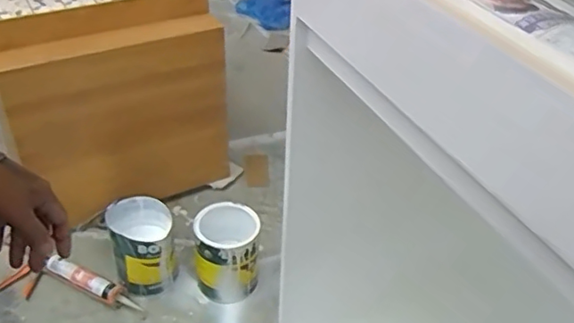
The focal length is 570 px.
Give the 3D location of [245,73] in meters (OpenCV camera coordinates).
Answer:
(-0.181, -0.384, 2.505)

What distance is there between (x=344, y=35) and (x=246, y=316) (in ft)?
3.034

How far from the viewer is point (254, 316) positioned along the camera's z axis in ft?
4.641

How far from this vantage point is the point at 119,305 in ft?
4.662

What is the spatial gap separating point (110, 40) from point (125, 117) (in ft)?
0.668

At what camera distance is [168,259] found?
4.669 feet

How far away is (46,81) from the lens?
1398 mm

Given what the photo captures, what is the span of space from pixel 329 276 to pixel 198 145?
2.033ft

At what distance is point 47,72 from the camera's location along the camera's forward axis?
4.573ft

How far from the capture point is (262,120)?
95.85 inches

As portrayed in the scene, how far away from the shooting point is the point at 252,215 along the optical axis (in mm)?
1434

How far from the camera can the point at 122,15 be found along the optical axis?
143.6 centimetres

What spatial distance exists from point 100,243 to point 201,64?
0.583 meters

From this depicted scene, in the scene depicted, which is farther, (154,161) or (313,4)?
(154,161)

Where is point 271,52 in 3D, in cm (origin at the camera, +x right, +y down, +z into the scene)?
(-6.9, -48.1, 252.1)

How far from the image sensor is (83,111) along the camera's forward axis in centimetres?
146.9

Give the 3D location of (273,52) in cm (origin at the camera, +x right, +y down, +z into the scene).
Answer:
(-6.1, -48.0, 251.7)

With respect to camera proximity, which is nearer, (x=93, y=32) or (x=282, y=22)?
(x=93, y=32)

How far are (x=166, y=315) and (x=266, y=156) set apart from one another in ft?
2.208

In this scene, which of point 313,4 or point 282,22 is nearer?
point 313,4

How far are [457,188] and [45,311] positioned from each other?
3.901ft

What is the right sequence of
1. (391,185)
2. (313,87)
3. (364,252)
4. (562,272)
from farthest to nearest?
(364,252)
(391,185)
(313,87)
(562,272)

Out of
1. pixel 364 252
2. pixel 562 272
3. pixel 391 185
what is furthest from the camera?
pixel 364 252
